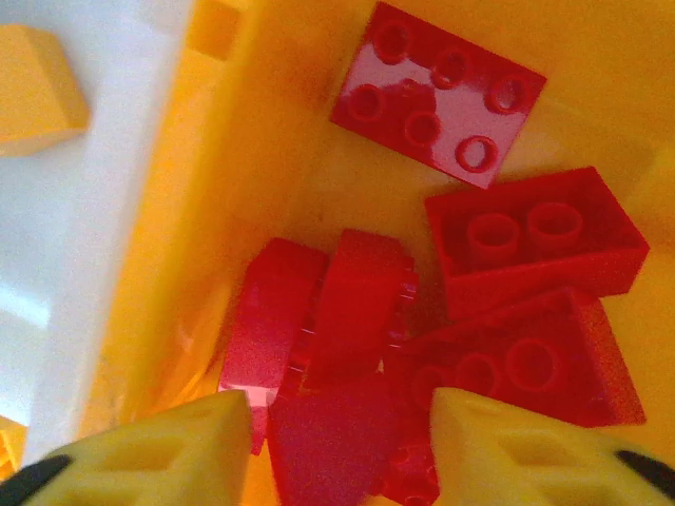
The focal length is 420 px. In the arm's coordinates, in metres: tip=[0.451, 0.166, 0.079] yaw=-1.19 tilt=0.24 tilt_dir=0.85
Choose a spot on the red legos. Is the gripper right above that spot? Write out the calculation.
Red legos: at (485, 237)
Going straight down, the gripper lands at: (347, 361)
Error right in the picture: about 0.038 m
Error up in the picture: about 0.032 m
Picture right, in the arm's axes = (cos(yaw), sin(yaw)) = (cos(-1.19), sin(-1.19)) = (0.372, -0.928)
Picture up, in the arm's axes = (-sin(yaw), cos(yaw)) = (0.928, 0.372)
Move = error right * picture right + error up * picture up = 0.038 * (0.372, -0.928) + 0.032 * (0.928, 0.372) = (0.044, -0.023) m
Goal = tip + move = (0.451, 0.166) + (0.044, -0.023) = (0.495, 0.143) m
Distance to move = sqrt(0.044^2 + (-0.023)^2) = 0.050 m
Lined up (within 0.02 m)? 0.050 >= 0.02, so no
